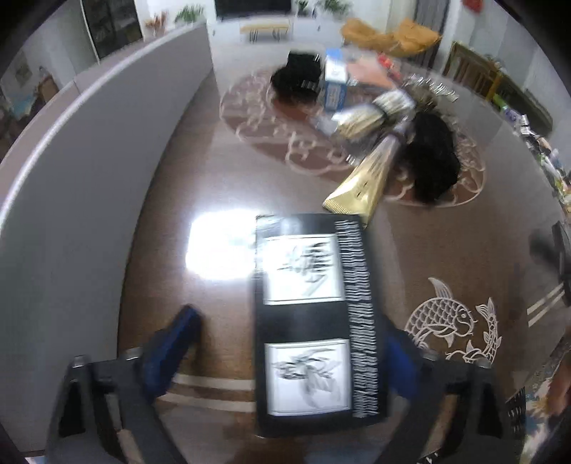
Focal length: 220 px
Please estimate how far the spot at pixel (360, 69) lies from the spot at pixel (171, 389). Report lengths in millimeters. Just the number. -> 447
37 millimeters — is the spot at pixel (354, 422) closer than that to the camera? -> no
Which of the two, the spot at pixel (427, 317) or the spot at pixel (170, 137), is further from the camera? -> spot at pixel (170, 137)
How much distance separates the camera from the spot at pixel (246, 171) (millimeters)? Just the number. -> 161
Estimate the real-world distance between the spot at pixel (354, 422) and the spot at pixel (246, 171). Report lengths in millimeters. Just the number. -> 170
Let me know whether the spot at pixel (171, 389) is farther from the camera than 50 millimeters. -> yes
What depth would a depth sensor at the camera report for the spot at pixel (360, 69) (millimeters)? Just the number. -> 253
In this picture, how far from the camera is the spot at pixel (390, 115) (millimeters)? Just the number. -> 168
